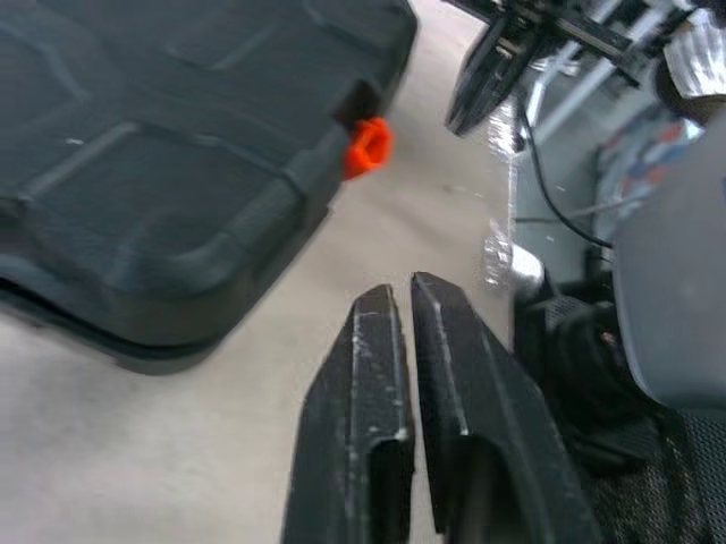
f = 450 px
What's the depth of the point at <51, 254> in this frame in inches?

5.0

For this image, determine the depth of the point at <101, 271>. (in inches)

4.8

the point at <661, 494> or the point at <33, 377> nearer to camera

point at <33, 377>

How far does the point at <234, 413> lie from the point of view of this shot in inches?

6.8

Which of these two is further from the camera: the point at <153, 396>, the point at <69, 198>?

point at <153, 396>

